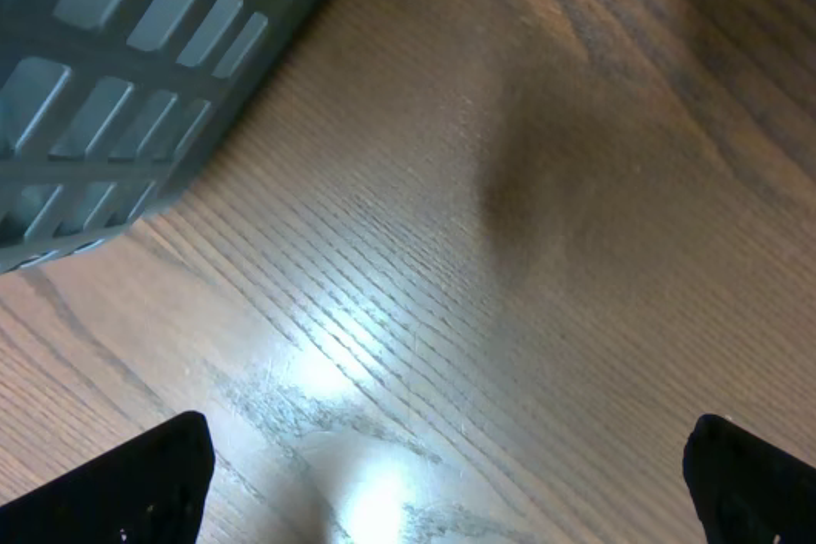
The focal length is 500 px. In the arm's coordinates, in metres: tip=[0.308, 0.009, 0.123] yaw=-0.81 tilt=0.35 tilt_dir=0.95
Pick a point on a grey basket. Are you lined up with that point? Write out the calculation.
Grey basket: at (103, 76)
Going straight down, the gripper lands at: (463, 309)
Error right in the image ≈ -0.089 m
Error up in the image ≈ 0.078 m
Image right, in the arm's axes = (cos(yaw), sin(yaw)) = (cos(-0.81), sin(-0.81)) = (0.689, -0.724)
Image up, in the arm's axes = (-sin(yaw), cos(yaw)) = (0.724, 0.689)
Move = error right × image right + error up × image up = -0.089 × (0.689, -0.724) + 0.078 × (0.724, 0.689) = (-0.005, 0.118) m
Goal = tip + move = (0.308, 0.009) + (-0.005, 0.118) = (0.303, 0.127) m
Distance to move = √((-0.005)² + 0.118²) = 0.118 m
Lined up (within 0.02 m)? 0.118 ≥ 0.02, so no
